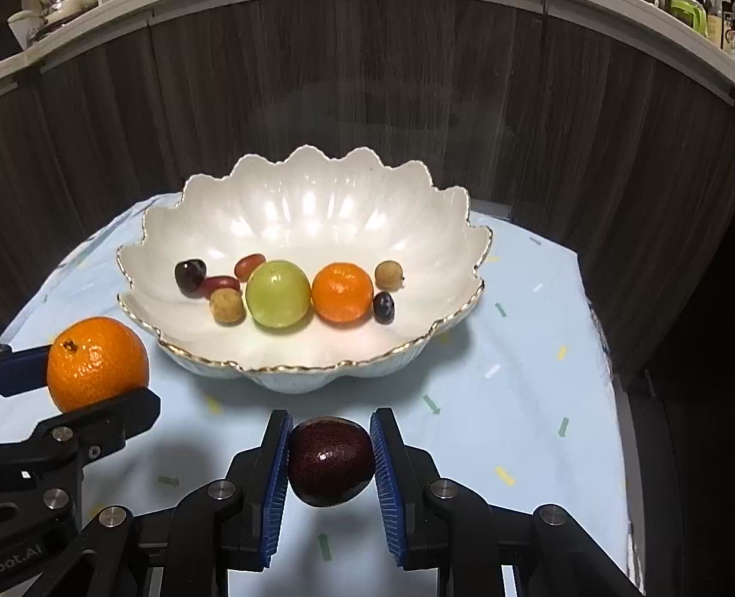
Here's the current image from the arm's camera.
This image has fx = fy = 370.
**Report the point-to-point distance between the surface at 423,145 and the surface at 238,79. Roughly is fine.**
~301 mm

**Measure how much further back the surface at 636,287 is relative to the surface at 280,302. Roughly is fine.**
~318 mm

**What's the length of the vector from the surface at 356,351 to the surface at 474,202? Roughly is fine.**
~397 mm

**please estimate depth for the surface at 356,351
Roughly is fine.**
~253 mm

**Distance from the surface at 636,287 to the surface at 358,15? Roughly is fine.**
~648 mm

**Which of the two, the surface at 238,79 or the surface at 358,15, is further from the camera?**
the surface at 238,79

